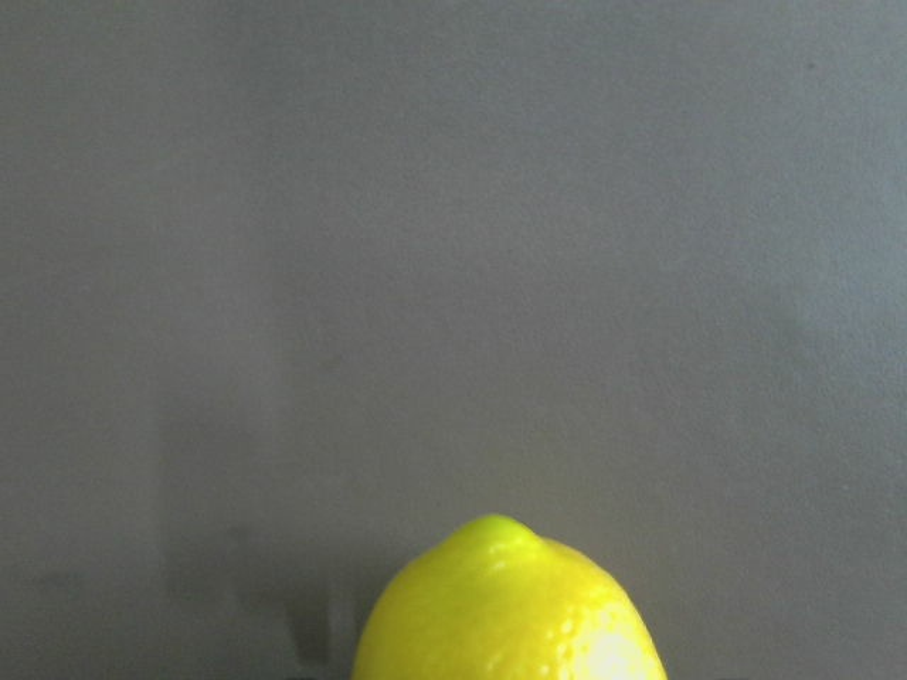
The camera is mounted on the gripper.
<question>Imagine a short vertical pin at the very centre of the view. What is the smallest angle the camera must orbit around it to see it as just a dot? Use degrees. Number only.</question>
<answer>2</answer>
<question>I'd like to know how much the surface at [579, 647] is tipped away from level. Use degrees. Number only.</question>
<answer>42</answer>
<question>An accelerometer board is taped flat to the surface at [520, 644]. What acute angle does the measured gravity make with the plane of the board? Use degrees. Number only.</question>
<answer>53</answer>
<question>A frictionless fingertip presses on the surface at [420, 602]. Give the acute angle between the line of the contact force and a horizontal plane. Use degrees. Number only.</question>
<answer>26</answer>
